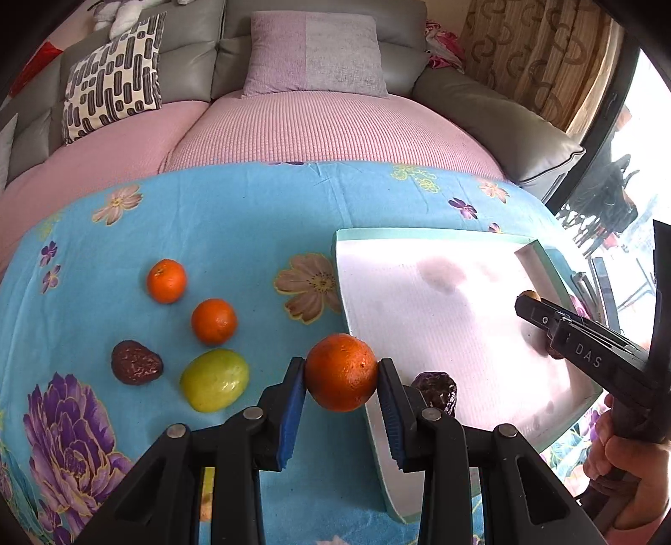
[request] State how much farther from the camera point (174,176) is than point (386,274). Report lengths in cm.
[reply] approximately 5.7 cm
[request] Give the depth of point (117,314) relative to the camera. Report lengths in cm.
[reply] approximately 17.6 cm
[request] Could you figure out which of point (498,313) and point (435,392) is farther away?
[reply] point (498,313)
[request] Need depth of point (373,301) from the camera. Report lengths in cm.
[reply] approximately 21.8 cm
[request] Looking at this photo, what's the depth of point (207,401)? Report lengths in cm.
[reply] approximately 13.2 cm
